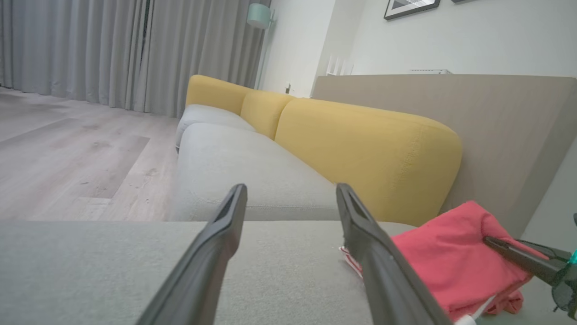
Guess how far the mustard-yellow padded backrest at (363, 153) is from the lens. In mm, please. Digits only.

843

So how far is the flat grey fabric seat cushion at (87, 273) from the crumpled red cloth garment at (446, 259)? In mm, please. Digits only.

411

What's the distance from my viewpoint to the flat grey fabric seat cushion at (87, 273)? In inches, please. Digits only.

8.5

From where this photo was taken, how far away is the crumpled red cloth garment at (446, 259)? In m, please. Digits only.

0.274

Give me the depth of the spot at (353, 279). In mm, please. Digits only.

302

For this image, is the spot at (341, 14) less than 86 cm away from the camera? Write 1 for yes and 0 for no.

0

